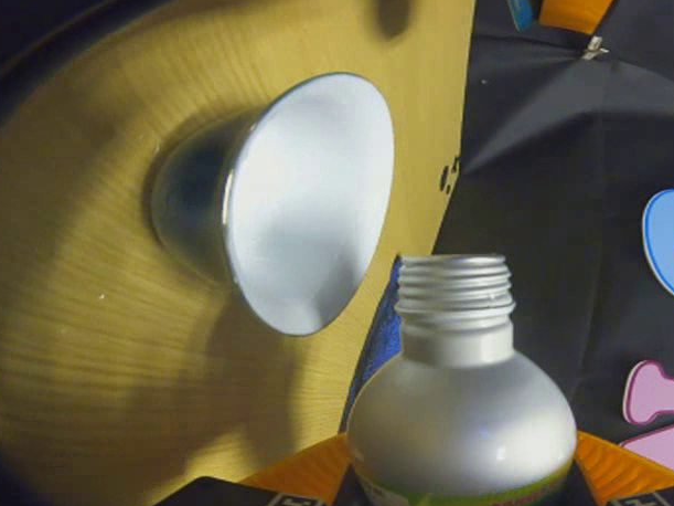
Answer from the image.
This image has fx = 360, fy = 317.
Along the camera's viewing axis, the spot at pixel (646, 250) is 37.2 centimetres out.
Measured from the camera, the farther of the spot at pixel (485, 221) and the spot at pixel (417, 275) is the spot at pixel (485, 221).
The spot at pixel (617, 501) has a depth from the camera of 4.3 centimetres.
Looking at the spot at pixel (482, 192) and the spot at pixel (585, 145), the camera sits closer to the spot at pixel (585, 145).
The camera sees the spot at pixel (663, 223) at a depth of 35.9 centimetres.
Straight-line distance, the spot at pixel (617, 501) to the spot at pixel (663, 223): 54.0 centimetres.
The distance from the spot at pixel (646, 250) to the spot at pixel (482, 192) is 30.2 centimetres.
